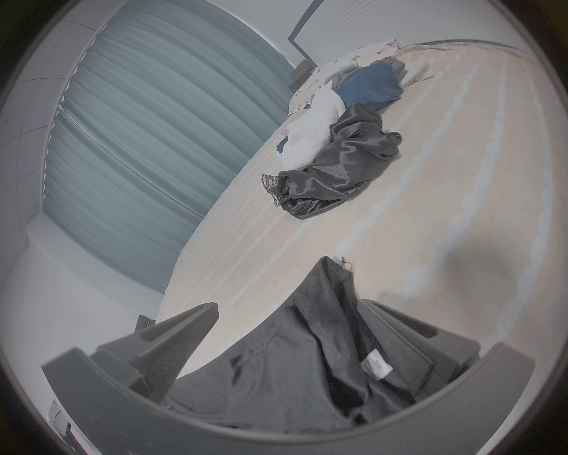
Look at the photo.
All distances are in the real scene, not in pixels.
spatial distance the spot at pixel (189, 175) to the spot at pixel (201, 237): 76.5 centimetres
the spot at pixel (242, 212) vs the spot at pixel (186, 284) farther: the spot at pixel (186, 284)
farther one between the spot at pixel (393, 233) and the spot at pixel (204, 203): the spot at pixel (204, 203)
